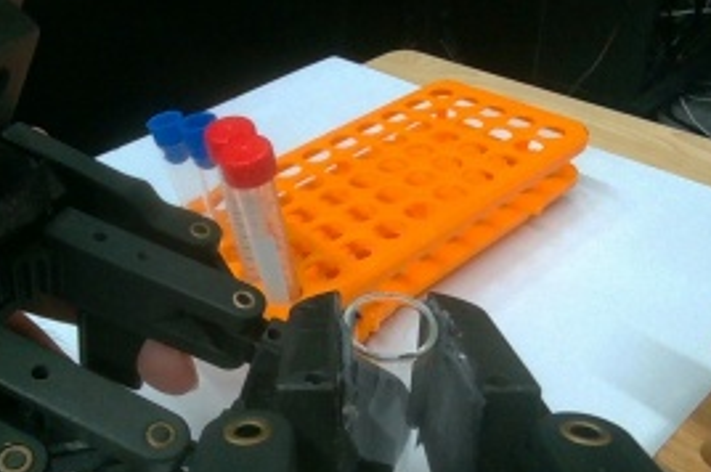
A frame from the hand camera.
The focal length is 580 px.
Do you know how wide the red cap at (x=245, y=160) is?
0.8in.
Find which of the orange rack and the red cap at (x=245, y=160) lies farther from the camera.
The orange rack.
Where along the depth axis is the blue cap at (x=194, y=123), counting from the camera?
9.7in.
